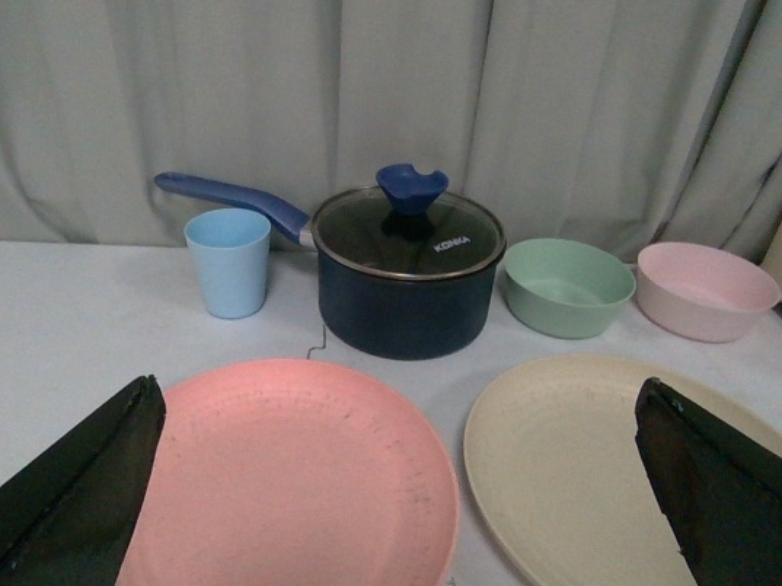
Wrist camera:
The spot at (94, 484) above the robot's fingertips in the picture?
No.
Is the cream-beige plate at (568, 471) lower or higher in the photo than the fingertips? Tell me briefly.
The cream-beige plate at (568, 471) is lower in the photo.
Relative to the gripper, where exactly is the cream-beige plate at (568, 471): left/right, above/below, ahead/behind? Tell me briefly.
Approximately 15.1 centimeters to the right, 25.3 centimeters down and 19.2 centimeters forward.
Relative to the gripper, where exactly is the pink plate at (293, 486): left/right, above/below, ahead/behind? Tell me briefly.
Approximately 3.6 centimeters to the left, 26.0 centimeters down and 18.6 centimeters forward.
